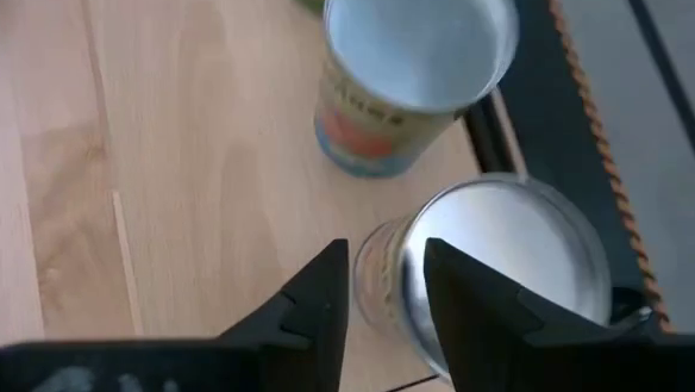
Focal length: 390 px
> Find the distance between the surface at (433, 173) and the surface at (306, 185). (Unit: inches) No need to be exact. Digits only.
3
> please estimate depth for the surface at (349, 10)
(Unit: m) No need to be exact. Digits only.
0.13
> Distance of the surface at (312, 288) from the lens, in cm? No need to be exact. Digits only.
7
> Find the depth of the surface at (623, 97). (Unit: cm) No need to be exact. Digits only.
119
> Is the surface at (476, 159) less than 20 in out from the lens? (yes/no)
Yes
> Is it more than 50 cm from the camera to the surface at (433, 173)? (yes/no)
No
